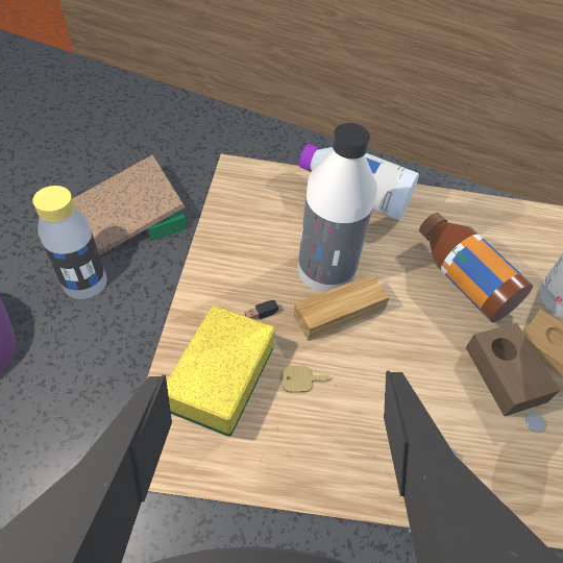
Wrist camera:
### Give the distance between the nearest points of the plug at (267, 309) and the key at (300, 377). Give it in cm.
roughly 5.9 cm

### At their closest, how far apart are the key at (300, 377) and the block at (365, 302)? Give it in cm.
roughly 2.9 cm

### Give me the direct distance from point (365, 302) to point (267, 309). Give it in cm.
roughly 9.7 cm

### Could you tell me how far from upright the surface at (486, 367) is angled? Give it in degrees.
roughly 1°

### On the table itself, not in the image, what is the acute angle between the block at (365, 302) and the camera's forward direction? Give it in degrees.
roughly 61°

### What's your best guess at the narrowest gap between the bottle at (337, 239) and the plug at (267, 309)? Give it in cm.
roughly 4.3 cm

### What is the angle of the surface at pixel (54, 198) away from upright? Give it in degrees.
roughly 90°

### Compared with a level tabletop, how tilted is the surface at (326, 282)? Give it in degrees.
roughly 90°

